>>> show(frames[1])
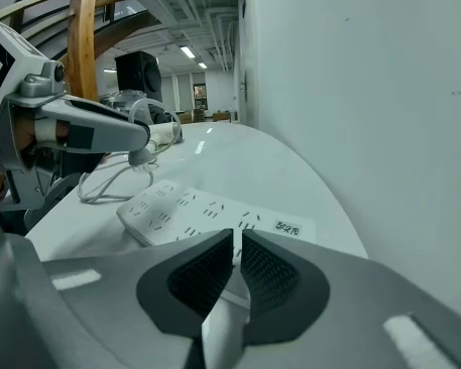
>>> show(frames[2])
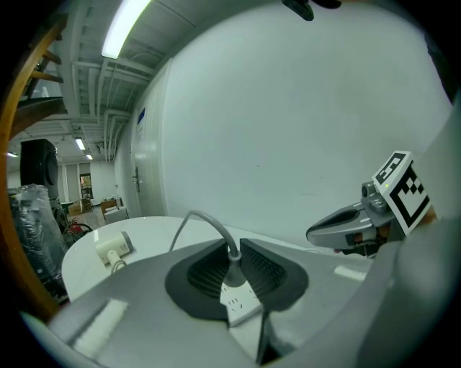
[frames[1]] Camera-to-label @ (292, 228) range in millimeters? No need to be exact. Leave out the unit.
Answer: 140
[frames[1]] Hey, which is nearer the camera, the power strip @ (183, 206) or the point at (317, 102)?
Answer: power strip @ (183, 206)
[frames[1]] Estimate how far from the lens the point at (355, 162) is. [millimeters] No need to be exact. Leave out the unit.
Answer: 163
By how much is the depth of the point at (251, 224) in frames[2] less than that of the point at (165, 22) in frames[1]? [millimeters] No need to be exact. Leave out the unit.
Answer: 1151
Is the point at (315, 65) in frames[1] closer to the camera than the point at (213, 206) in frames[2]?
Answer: yes
